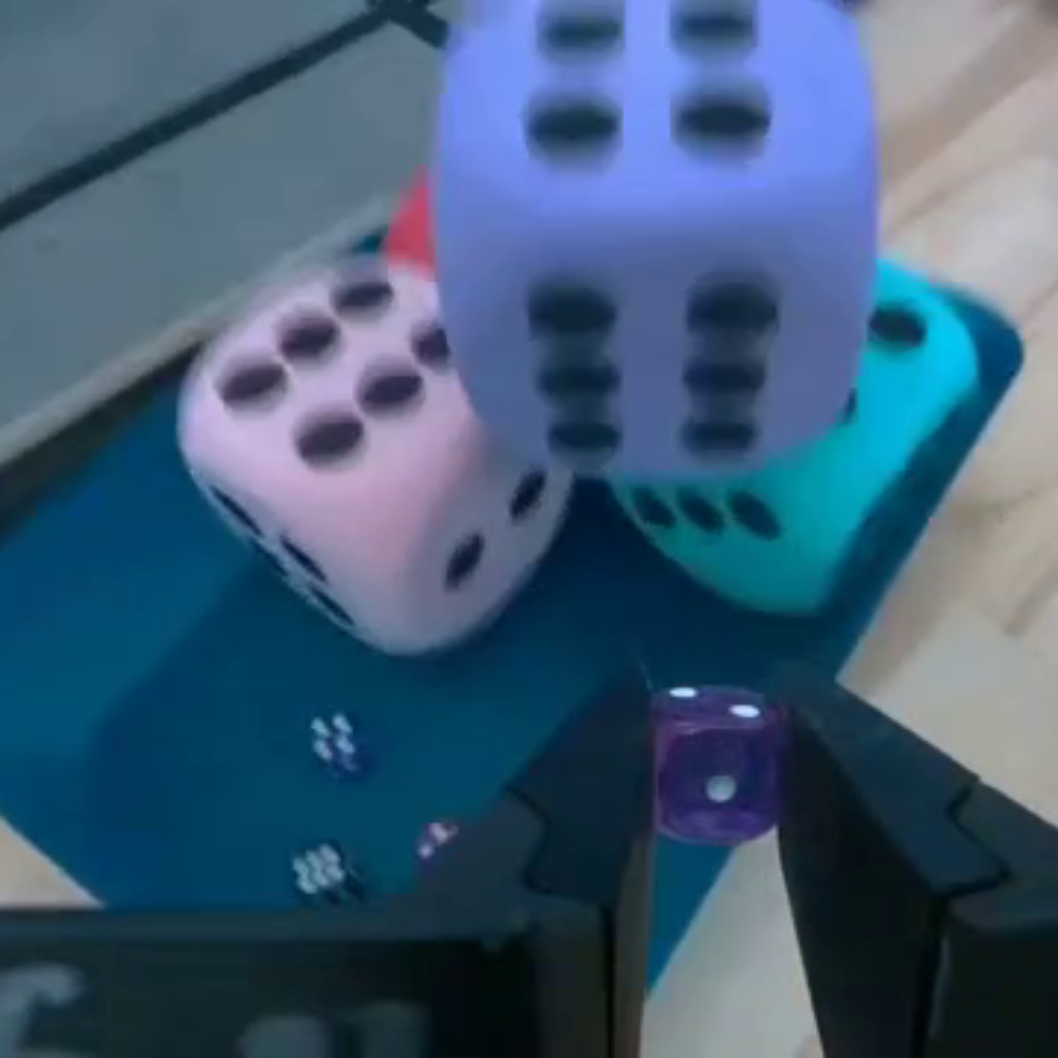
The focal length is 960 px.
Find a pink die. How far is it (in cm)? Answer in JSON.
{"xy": [351, 471], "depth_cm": 22.2}
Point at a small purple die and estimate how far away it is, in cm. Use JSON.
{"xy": [718, 721], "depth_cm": 9.9}
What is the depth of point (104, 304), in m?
1.501
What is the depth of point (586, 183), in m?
0.158
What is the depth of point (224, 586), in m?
0.294
